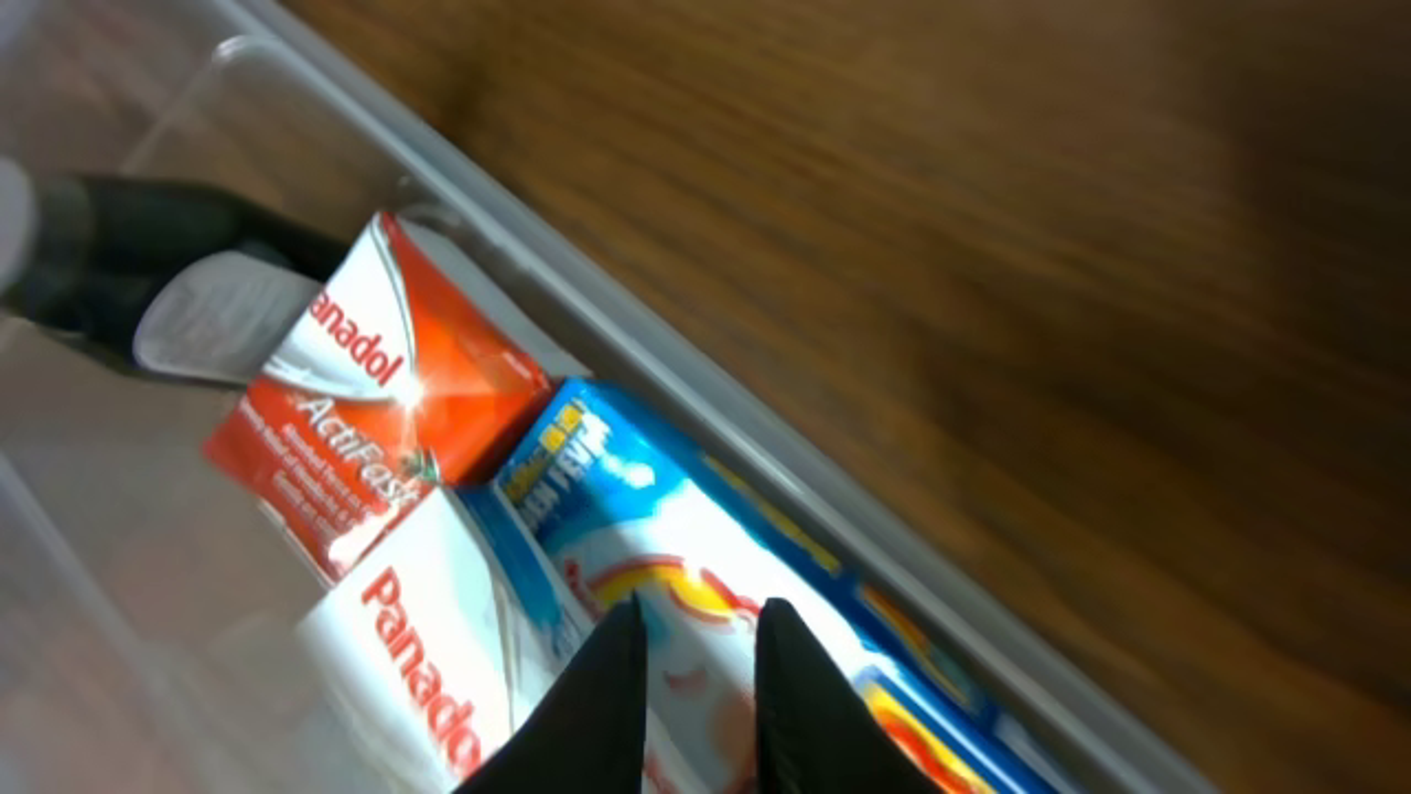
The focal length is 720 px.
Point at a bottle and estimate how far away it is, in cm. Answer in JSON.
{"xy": [159, 272], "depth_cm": 16.5}
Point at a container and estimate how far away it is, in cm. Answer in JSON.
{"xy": [159, 693], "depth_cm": 23.1}
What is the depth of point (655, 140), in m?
0.211
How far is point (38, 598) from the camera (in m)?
0.248
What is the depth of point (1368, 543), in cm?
15.9
